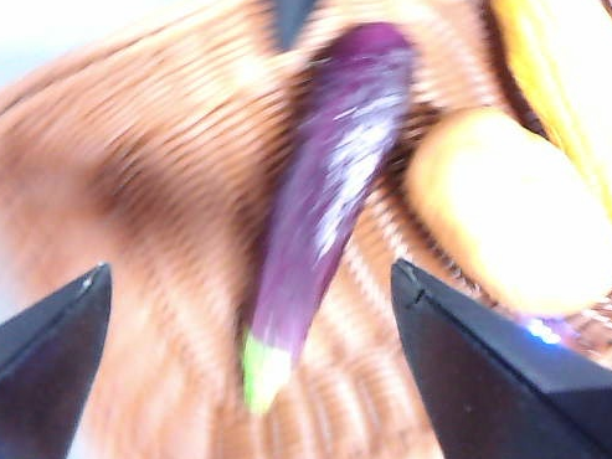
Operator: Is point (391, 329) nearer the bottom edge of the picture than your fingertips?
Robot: Yes.
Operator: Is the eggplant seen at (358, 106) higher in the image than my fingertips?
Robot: Yes.
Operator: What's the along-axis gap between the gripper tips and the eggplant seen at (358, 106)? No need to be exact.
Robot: Roughly 0.10 m.
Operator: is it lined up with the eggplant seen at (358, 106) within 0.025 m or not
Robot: no
